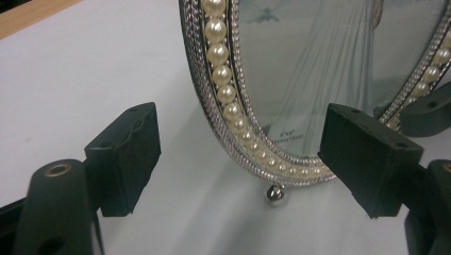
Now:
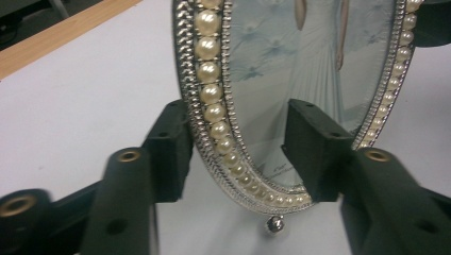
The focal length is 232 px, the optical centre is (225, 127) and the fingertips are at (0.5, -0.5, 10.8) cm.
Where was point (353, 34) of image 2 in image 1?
out of view
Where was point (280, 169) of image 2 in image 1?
[287, 135]
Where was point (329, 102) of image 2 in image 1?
[355, 67]
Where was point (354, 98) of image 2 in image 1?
[388, 68]
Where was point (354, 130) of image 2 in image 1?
[382, 107]
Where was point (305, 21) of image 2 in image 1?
out of view
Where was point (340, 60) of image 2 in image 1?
[378, 15]
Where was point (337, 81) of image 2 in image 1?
[370, 42]
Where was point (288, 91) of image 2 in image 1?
[307, 46]
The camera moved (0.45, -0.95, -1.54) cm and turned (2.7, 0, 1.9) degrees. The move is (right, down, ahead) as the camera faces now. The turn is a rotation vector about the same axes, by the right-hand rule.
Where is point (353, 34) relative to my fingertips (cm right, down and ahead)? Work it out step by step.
Same point in image 1: out of view, so can't triangulate
Depth by eye ≈ 12.0 cm
Right of the camera = (x - centre x) · depth / focal length = (353 - 225) · 12.0 / 232 = 6.6 cm
Down from the camera = (y - centre y) · depth / focal length = (34 - 127) · 12.0 / 232 = -4.8 cm
From the fingertips = (right, down, depth) - fingertips = (6.6, -4.8, 12.0) - (0.5, -0.5, 10.8) = (6.1, -4.3, 1.2) cm
Between the fingers? no
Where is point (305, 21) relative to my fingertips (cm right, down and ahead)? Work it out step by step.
Same point in image 1: out of view, so can't triangulate
Depth by eye ≈ 10.1 cm
Right of the camera = (x - centre x) · depth / focal length = (305 - 225) · 10.1 / 232 = 3.5 cm
Down from the camera = (y - centre y) · depth / focal length = (21 - 127) · 10.1 / 232 = -4.6 cm
From the fingertips = (right, down, depth) - fingertips = (3.5, -4.6, 10.1) - (0.5, -0.5, 10.8) = (3.0, -4.1, -0.7) cm
Between the fingers? no
